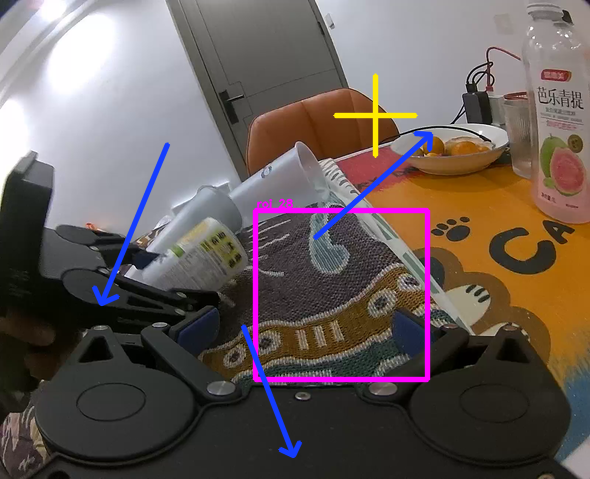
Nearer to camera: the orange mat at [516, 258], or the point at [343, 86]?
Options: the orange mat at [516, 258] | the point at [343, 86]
the orange mat at [516, 258]

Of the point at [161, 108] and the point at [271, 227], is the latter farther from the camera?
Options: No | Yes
No

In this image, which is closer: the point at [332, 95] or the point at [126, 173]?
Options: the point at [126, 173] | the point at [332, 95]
the point at [332, 95]

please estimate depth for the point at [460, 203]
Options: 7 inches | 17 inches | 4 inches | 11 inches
11 inches

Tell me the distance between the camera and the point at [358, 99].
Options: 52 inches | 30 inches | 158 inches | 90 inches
30 inches

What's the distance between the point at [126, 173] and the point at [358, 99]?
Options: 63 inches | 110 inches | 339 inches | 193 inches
63 inches

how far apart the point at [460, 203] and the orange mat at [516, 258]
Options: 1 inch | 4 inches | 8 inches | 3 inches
4 inches

